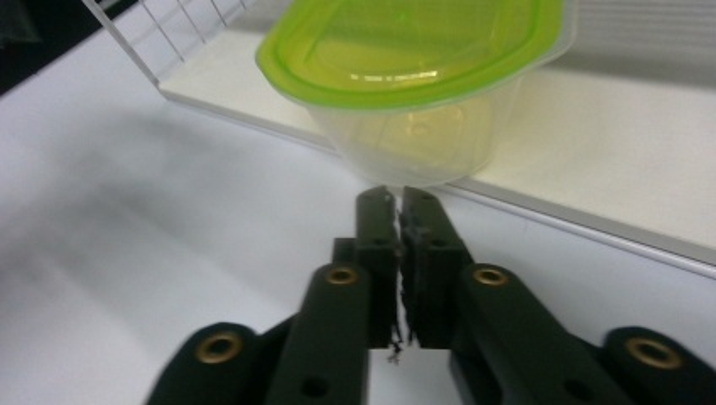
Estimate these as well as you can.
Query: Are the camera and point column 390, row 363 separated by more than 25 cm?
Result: No
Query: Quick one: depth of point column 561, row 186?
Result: 14.4 cm
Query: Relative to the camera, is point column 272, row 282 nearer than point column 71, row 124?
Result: Yes
